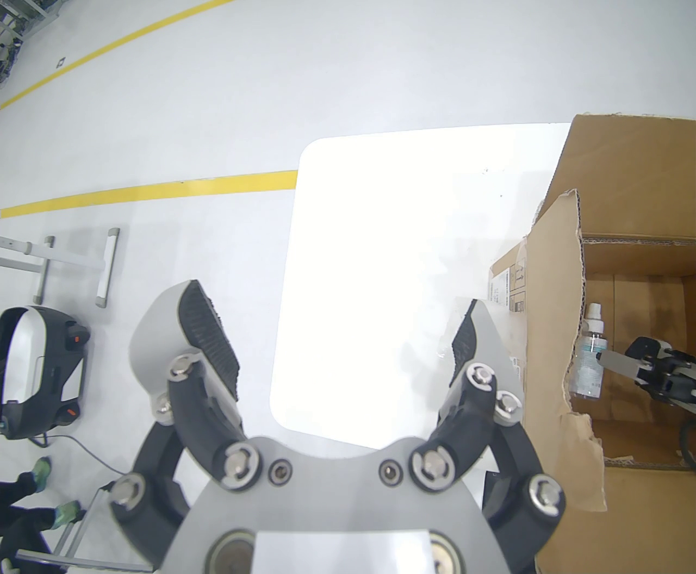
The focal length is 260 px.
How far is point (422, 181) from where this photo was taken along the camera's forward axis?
48.6 centimetres

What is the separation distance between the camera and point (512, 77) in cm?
108.9

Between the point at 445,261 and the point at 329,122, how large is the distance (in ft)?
3.823

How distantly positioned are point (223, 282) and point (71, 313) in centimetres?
117.6

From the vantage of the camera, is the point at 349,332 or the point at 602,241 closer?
the point at 602,241

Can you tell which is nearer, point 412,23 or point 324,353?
point 324,353

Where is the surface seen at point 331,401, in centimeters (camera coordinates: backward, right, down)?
(-46.7, -1.2, 20.1)

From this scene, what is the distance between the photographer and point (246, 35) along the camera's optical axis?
152.8 cm

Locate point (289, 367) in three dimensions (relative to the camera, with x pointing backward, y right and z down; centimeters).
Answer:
(-49.8, -9.5, 14.7)

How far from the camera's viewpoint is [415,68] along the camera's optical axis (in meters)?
1.210

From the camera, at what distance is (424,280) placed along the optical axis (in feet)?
1.511

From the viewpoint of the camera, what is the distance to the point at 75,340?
1.375 m

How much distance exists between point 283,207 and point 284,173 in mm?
186

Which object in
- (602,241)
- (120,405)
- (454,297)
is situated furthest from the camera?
(120,405)

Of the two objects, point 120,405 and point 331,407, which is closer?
point 331,407

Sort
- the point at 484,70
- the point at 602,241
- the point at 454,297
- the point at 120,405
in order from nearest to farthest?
the point at 602,241
the point at 454,297
the point at 484,70
the point at 120,405

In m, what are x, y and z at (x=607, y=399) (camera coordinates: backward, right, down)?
(-0.360, 0.404, 0.164)

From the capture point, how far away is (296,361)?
0.496 meters

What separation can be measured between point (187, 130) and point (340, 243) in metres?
1.623

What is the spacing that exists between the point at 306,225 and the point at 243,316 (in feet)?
2.733

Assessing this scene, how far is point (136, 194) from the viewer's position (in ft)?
5.070

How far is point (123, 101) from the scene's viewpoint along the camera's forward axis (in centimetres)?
173.0

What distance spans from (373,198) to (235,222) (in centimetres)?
103.0
